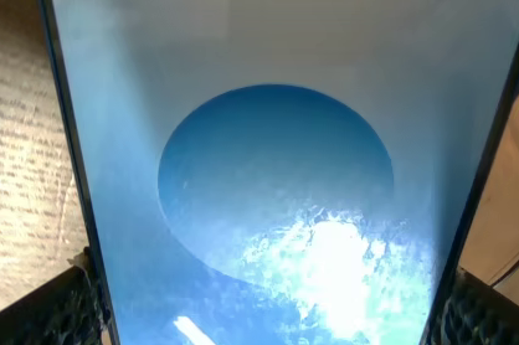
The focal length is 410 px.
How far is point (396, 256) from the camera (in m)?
0.080
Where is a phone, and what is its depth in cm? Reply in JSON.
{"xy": [289, 55], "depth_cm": 6.3}
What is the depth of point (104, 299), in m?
0.092
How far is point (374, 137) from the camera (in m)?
0.068
